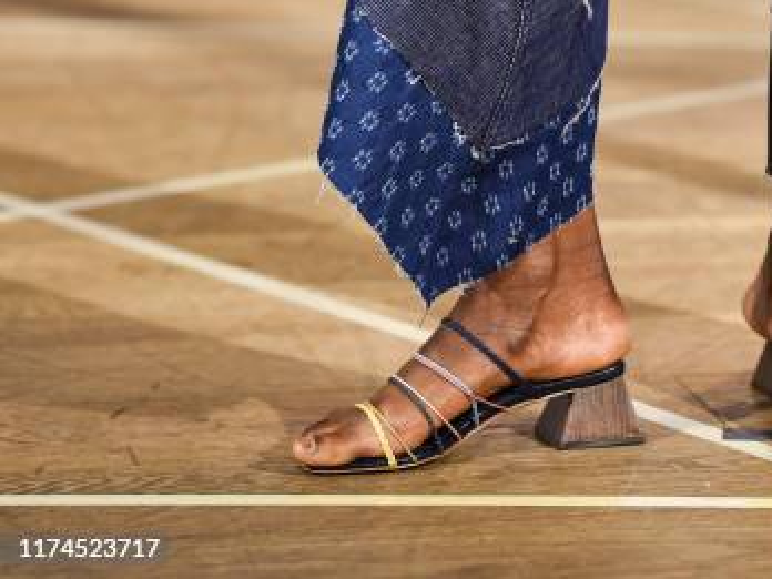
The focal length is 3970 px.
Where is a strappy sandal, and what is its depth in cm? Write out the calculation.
Location: (557, 422)
Endpoints: (305, 466), (628, 395)
Span in pixels = √((628 - 305)² + (466 - 395)²) = 331 px
True span ≈ 23.6 cm
Depth = focal length · true span / span in pixels = 3970 · 23.6 / 331 = 283.1 cm
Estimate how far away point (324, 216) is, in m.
3.476
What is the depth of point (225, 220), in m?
3.460
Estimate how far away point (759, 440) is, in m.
2.848
